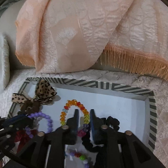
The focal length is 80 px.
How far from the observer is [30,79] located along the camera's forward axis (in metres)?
0.212

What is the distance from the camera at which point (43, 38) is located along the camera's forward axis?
0.184m

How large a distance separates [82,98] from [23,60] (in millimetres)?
267

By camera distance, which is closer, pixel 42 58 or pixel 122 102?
pixel 122 102

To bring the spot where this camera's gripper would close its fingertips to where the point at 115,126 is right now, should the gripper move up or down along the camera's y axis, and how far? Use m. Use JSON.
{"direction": "down", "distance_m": 0.018}

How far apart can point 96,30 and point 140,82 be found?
0.156m

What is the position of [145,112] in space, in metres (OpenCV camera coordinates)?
(0.121, 0.051, 0.114)

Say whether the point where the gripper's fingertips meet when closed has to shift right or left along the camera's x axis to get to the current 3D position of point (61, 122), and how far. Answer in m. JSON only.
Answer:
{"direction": "left", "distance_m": 0.042}

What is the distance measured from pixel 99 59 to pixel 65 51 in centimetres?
8.1

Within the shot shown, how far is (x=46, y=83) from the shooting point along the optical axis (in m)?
0.149

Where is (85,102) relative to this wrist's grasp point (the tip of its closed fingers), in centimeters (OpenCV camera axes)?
(0.3, -1.2, 3.3)

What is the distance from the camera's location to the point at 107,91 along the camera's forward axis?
15.0cm

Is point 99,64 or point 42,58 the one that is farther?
point 42,58

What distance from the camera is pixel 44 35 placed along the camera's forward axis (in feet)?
0.578

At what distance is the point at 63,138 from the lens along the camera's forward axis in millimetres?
60

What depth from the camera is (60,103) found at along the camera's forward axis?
0.167m

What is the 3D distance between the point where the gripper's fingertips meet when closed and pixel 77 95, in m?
0.054

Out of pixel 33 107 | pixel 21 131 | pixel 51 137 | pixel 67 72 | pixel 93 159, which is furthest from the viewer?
pixel 67 72

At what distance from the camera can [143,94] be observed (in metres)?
0.121

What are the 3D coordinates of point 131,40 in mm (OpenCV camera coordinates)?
(84, -80, 109)

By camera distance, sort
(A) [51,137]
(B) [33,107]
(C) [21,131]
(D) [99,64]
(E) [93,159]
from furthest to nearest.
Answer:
(D) [99,64], (B) [33,107], (C) [21,131], (E) [93,159], (A) [51,137]

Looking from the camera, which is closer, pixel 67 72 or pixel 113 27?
pixel 113 27

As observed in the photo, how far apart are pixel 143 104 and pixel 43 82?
207mm

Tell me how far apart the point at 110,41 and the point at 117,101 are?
0.115 meters

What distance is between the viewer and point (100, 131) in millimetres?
71

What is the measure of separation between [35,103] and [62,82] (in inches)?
3.25

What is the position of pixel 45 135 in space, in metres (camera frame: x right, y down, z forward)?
(-0.038, 0.050, 0.059)
